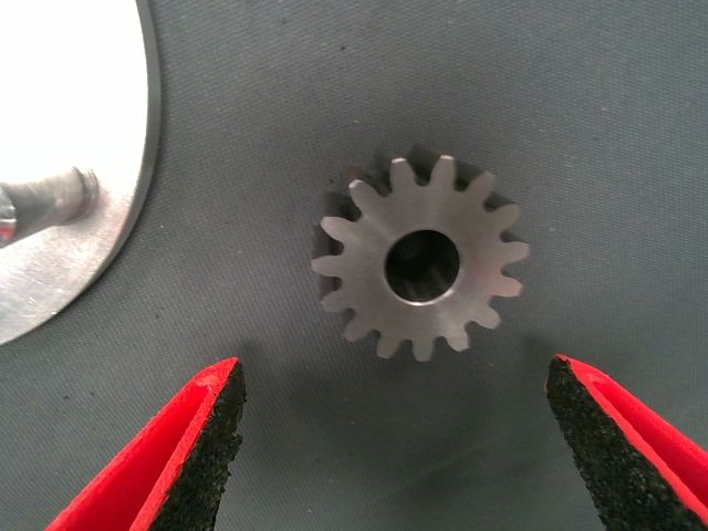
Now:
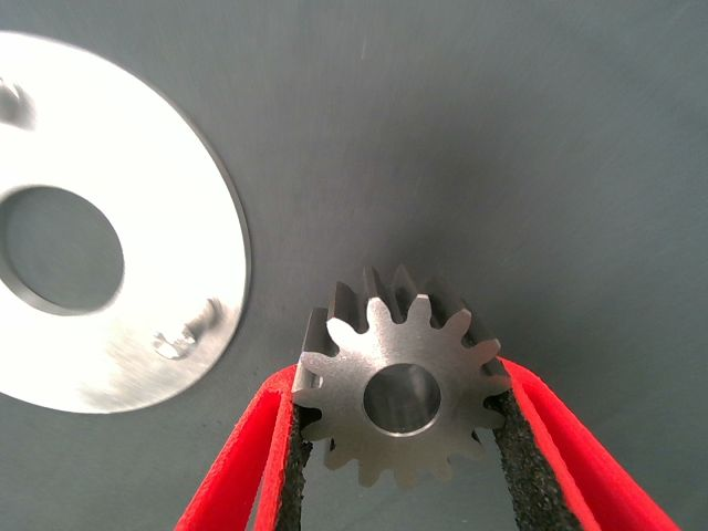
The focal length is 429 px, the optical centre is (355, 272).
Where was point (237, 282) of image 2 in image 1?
[130, 141]
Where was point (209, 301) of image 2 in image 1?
[76, 172]
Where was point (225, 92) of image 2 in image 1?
out of view
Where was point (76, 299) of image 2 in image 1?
out of view
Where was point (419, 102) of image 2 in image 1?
out of view
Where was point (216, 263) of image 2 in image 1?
[92, 99]
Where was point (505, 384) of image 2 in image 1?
on the gripper
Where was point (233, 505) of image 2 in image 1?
on the gripper
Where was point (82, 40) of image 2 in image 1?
out of view
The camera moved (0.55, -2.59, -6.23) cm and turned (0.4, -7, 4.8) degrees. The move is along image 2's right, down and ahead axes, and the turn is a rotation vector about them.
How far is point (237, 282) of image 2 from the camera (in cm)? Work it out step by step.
In image 1: (130, 141)
Lens distortion: small
Corrected for the turn = (130, 141) rotated by (-0.4, 7, -4.8) degrees = (184, 167)
Disparity in y = 167 - 282 = -115 px
Pixels from centre = 167 - 272 = -105 px
Depth = (focal length · move down - pixels from centre · move ahead) / disparity = (429 · (-2.59) - (-105) · (-6.23)) / (-115) = (-1111.11 - 654.15) / (-115) = -1765.26 / (-115) = 15.4 cm
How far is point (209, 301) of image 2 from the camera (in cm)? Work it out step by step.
In image 1: (76, 172)
Lens distortion: small
Corrected for the turn = (76, 172) rotated by (-0.4, 7, -4.8) degrees = (139, 202)
Disparity in y = 202 - 301 = -99 px
Pixels from centre = 202 - 272 = -70 px
Depth = (focal length · move down - pixels from centre · move ahead) / disparity = (429 · (-2.59) - (-70) · (-6.23)) / (-99) = (-1111.11 - 436.1) / (-99) = -1547.21 / (-99) = 15.6 cm
